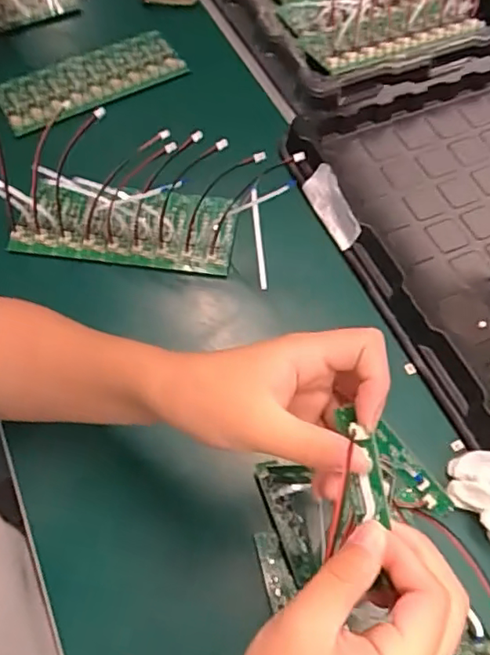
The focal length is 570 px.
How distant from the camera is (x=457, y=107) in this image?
22.76 inches

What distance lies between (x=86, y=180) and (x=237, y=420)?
0.295 m

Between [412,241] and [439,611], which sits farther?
[412,241]

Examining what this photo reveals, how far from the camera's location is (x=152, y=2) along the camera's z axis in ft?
2.178

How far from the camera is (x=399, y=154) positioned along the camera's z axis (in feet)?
1.784

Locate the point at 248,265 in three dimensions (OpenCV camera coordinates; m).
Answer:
(0.003, -0.055, 0.504)

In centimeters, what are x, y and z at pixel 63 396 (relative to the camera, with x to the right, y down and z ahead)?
(-10.6, 4.0, 33.9)

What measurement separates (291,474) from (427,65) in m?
0.437

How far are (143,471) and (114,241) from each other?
19.9cm

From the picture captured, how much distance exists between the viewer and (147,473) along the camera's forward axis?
0.443 m

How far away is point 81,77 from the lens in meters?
0.602

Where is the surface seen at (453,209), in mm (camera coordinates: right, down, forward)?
(192, -108, 521)

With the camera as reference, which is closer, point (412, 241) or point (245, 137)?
point (412, 241)

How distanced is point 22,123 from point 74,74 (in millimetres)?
83

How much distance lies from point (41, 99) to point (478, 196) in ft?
1.472

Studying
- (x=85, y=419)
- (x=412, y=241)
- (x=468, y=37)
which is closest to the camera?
(x=85, y=419)

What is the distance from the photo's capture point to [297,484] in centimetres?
40.0

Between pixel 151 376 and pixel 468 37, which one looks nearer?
pixel 151 376

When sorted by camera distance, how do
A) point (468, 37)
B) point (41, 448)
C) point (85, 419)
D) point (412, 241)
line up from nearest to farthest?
point (85, 419) → point (41, 448) → point (412, 241) → point (468, 37)

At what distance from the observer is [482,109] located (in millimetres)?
574

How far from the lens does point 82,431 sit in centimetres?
44.1

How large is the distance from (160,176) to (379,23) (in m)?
0.328

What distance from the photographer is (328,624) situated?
0.231 m
